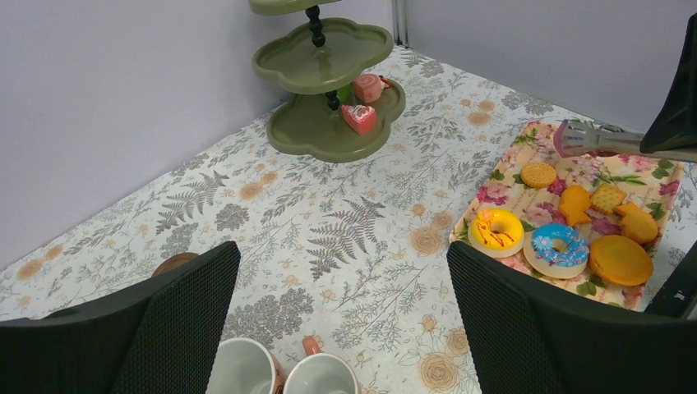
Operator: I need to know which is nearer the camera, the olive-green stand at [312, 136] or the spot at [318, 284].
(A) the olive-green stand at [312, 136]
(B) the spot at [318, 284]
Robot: B
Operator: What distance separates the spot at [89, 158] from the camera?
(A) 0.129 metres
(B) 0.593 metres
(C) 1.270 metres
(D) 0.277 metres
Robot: B
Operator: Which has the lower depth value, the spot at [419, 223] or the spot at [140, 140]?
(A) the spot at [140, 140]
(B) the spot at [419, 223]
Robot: B
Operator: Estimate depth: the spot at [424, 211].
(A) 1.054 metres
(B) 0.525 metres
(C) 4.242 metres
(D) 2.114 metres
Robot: B
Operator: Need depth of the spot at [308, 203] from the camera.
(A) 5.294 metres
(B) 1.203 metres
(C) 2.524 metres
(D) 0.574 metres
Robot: D
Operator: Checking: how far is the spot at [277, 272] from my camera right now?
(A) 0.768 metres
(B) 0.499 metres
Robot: B
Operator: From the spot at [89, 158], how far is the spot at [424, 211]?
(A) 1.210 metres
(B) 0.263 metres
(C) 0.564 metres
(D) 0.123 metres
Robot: C
